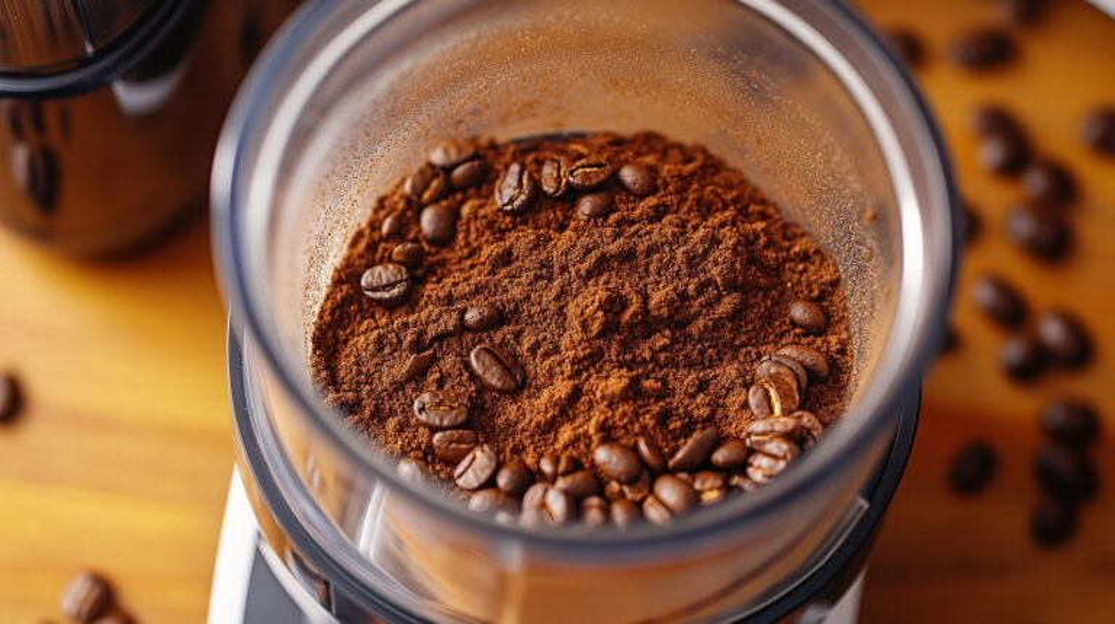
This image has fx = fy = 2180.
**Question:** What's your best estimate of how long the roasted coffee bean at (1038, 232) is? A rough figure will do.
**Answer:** ~1 cm.

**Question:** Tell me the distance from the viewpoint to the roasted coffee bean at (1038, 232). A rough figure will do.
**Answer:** ~34 cm.

